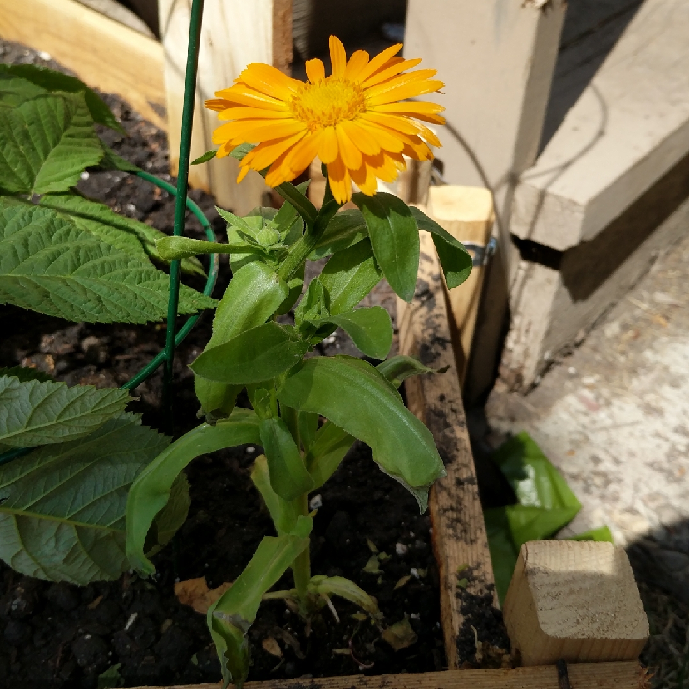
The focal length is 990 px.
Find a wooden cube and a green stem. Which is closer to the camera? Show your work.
Wooden cube: pixel (575, 604), depth ≈ 39.2 cm
Green stem: pixel (303, 557), depth ≈ 44.4 cm
Depths: 39.2 < 44.4
Closer: wooden cube
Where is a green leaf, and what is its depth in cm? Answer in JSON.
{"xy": [170, 470], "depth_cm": 38.4}
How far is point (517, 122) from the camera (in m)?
0.642
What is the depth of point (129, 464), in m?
0.446
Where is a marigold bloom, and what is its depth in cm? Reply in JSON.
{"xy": [330, 118], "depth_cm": 32.7}
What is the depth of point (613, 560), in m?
0.402
